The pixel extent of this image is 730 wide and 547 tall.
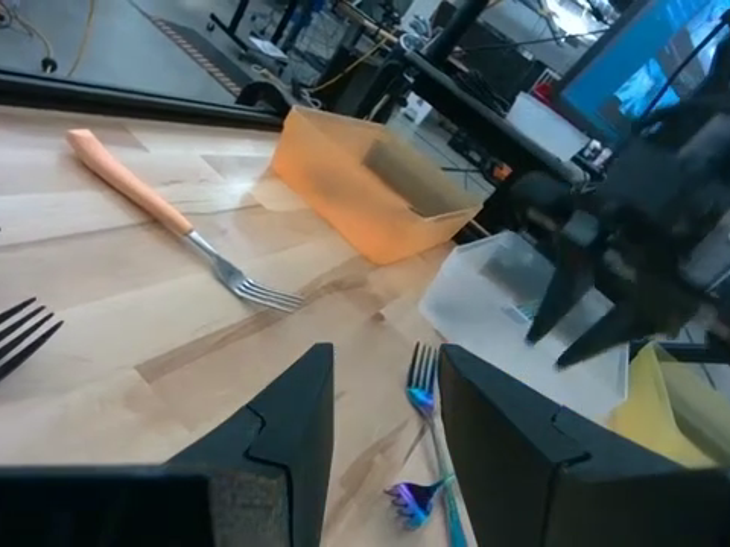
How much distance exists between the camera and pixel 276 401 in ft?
0.246

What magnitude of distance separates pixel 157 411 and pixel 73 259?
0.104 meters

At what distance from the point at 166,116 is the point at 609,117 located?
838 mm

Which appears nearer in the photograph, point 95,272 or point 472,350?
point 95,272

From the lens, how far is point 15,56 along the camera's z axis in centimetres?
215.4

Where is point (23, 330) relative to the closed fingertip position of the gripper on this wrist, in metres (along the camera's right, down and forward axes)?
(-0.151, 0.004, 0.092)

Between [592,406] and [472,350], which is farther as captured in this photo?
[472,350]

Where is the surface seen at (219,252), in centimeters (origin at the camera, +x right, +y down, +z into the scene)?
(-10.5, -1.5, 35.1)

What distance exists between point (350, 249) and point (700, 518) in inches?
17.45

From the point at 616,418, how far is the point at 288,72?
15.382 ft

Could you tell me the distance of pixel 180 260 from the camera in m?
0.316

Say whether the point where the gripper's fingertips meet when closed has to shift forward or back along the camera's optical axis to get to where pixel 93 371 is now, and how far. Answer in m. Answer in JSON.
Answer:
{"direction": "forward", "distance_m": 0.109}

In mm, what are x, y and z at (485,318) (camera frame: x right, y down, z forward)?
(104, 39, 430)

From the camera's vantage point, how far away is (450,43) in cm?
112.4

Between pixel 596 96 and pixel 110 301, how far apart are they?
35.90 inches

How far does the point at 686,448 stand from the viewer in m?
0.411

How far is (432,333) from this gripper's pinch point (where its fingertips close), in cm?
34.2

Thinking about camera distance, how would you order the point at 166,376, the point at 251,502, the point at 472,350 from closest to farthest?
the point at 251,502
the point at 166,376
the point at 472,350

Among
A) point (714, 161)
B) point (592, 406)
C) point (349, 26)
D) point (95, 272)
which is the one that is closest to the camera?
point (95, 272)

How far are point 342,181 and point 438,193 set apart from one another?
23.3 cm

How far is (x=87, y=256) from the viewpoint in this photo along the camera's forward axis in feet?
0.889

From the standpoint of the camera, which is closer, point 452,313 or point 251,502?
point 251,502

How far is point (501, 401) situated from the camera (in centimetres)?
7.7

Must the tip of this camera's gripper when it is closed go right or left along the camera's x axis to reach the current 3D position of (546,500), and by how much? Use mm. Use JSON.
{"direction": "right", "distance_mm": 18}

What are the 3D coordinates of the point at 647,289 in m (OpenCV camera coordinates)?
(0.171, 0.010, 0.305)

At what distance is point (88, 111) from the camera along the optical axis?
38.9 centimetres

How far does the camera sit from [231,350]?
0.925ft
